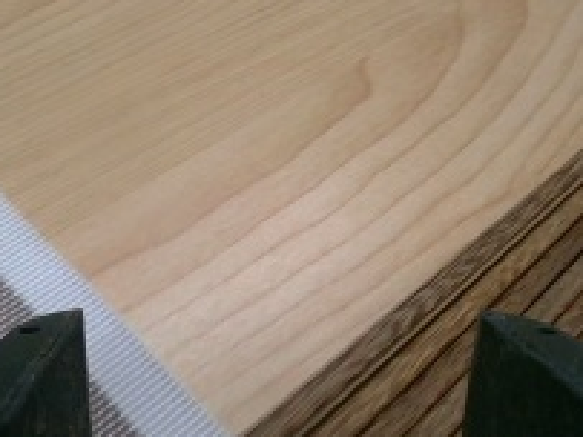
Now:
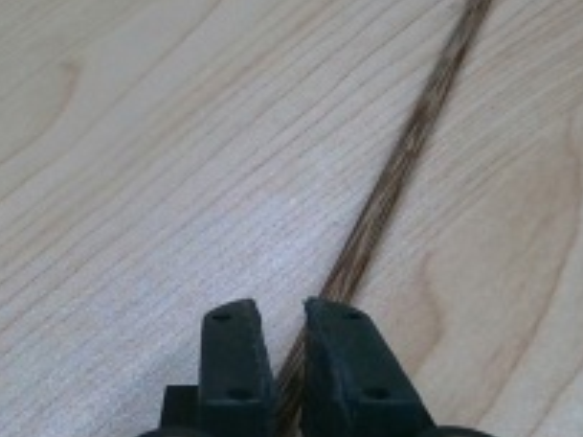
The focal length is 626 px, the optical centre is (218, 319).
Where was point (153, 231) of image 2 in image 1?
[196, 33]
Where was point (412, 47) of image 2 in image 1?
out of view
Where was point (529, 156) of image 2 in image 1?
[432, 19]
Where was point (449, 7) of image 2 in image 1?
out of view
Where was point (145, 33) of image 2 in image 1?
out of view
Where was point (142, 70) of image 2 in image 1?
out of view
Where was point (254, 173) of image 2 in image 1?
[260, 12]
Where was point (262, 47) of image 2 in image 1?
out of view
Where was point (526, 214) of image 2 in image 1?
[427, 45]
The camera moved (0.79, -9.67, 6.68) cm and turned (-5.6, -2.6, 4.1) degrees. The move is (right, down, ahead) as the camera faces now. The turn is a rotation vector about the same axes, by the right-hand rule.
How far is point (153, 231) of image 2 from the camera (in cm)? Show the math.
In image 1: (196, 33)
Lens distortion: small
Without the rotation = (196, 33) rotated by (5.6, 2.6, -4.1) degrees = (200, -43)
Disparity in y = -43 − 231 = -274 px
Pixels from centre = -43 − 319 = -362 px
Depth = (focal length × move down − pixels from centre × move ahead) ÷ disparity = (626 × (-9.67) − (-362) × 6.68) ÷ (-274) = (-6053.42 − (-2418.16)) ÷ (-274) = -3635.26 ÷ (-274) = 13.3 cm
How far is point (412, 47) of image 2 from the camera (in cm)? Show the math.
In image 1: out of view, so can't triangulate
Depth by eye ≈ 15.3 cm
